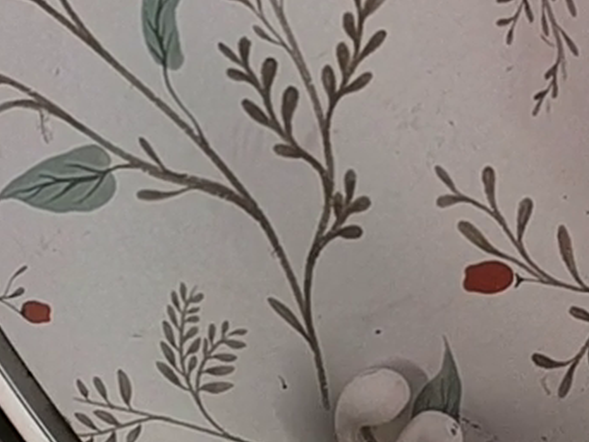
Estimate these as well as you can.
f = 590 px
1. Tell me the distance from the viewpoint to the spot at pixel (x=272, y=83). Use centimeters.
Approximately 12.0 centimeters.
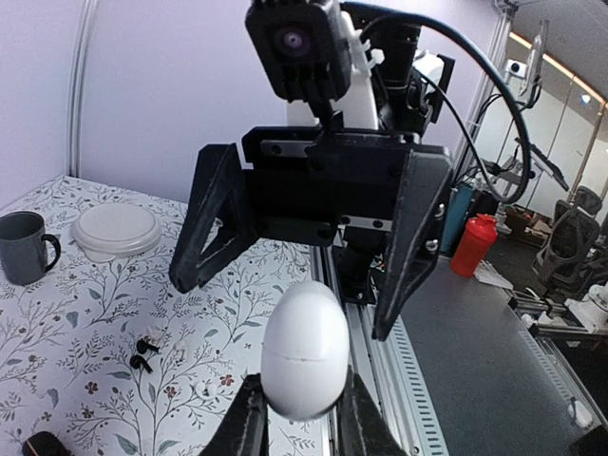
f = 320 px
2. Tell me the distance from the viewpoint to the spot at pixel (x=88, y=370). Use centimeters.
Approximately 30.6 centimeters.
